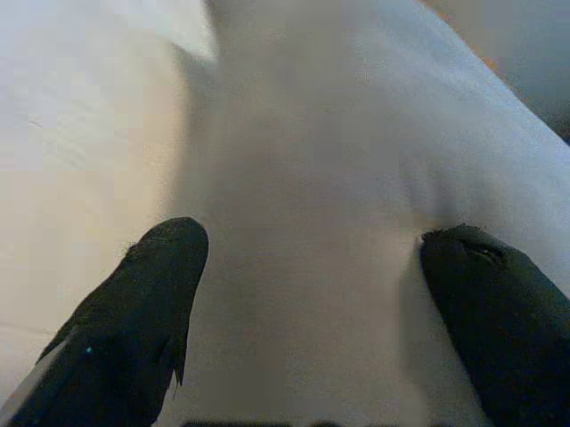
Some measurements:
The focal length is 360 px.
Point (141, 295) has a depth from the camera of 0.064 m.
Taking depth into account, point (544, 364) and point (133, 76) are 0.269 m apart.
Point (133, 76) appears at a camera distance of 0.250 m.
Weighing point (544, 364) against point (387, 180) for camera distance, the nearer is point (544, 364).
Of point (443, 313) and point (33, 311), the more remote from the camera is point (33, 311).
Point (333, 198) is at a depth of 0.110 m.
